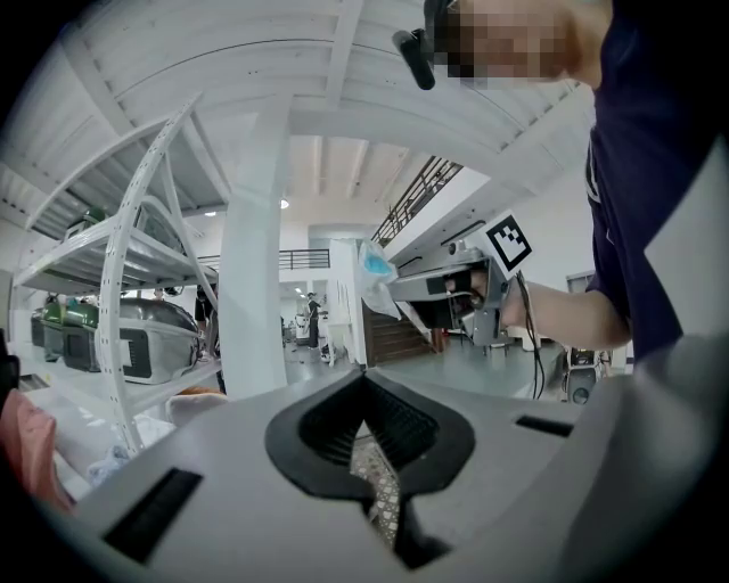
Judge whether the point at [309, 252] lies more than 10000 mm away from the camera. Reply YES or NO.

NO.

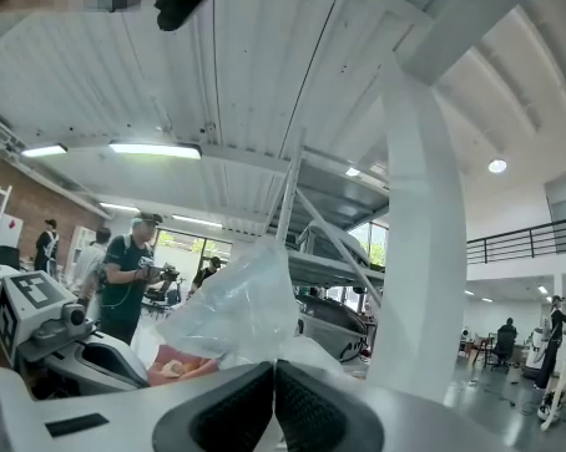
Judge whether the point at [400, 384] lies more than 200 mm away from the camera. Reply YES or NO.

YES.

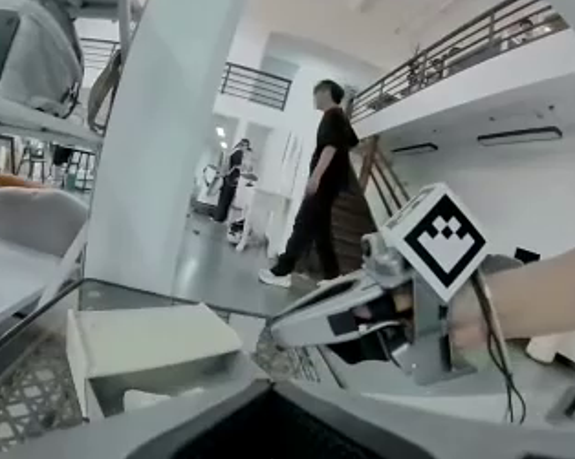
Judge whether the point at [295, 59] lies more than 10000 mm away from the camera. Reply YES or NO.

NO.

